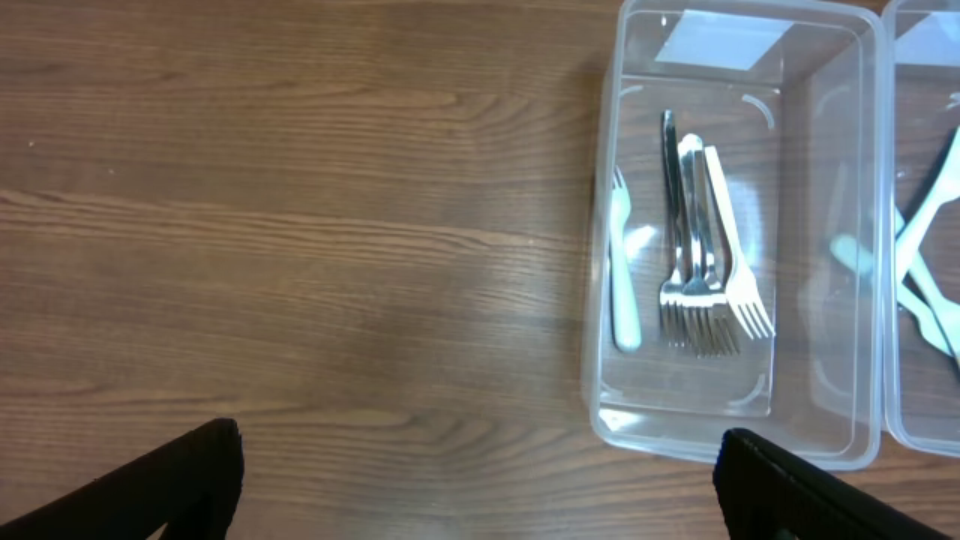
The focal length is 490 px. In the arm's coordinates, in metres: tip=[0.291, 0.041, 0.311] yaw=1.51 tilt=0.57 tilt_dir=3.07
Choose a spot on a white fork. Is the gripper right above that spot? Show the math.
White fork: pixel (624, 300)
Going straight down, the gripper lands at: (479, 354)
Error right in the image: about 0.120 m
Error up in the image: about 0.046 m
Image right, in the arm's axes = (cos(yaw), sin(yaw)) = (cos(1.51), sin(1.51)) = (0.061, 0.998)
Image up, in the arm's axes = (-sin(yaw), cos(yaw)) = (-0.998, 0.061)
Move = error right * image right + error up * image up = 0.120 * (0.061, 0.998) + 0.046 * (-0.998, 0.061) = (-0.039, 0.123) m
New position = tip + move = (0.291, 0.041) + (-0.039, 0.123) = (0.252, 0.164) m
Length of the move = sqrt((-0.039)^2 + 0.123^2) = 0.129 m
Lined up (within 0.02 m)? 0.129 >= 0.02, so no
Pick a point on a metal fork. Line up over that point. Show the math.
Metal fork: pixel (701, 299)
Going straight down, the gripper lands at: (479, 354)
Error right in the image: about 0.185 m
Error up in the image: about 0.047 m
Image right, in the arm's axes = (cos(yaw), sin(yaw)) = (cos(1.51), sin(1.51)) = (0.061, 0.998)
Image up, in the arm's axes = (-sin(yaw), cos(yaw)) = (-0.998, 0.061)
Move = error right * image right + error up * image up = 0.185 * (0.061, 0.998) + 0.047 * (-0.998, 0.061) = (-0.036, 0.187) m
New position = tip + move = (0.291, 0.041) + (-0.036, 0.187) = (0.255, 0.228) m
Length of the move = sqrt((-0.036)^2 + 0.187^2) = 0.190 m
Lined up before the move (within 0.02 m)? 0.190 >= 0.02, so no
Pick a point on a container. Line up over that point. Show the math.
Container: pixel (765, 69)
Going straight down, the gripper lands at: (479, 354)
Error right in the image: about 0.241 m
Error up in the image: about 0.241 m
Image right, in the arm's axes = (cos(yaw), sin(yaw)) = (cos(1.51), sin(1.51)) = (0.061, 0.998)
Image up, in the arm's axes = (-sin(yaw), cos(yaw)) = (-0.998, 0.061)
Move = error right * image right + error up * image up = 0.241 * (0.061, 0.998) + 0.241 * (-0.998, 0.061) = (-0.226, 0.255) m
New position = tip + move = (0.291, 0.041) + (-0.226, 0.255) = (0.065, 0.296) m
Length of the move = sqrt((-0.226)^2 + 0.255^2) = 0.341 m
Lined up before the move (within 0.02 m)? 0.341 >= 0.02, so no
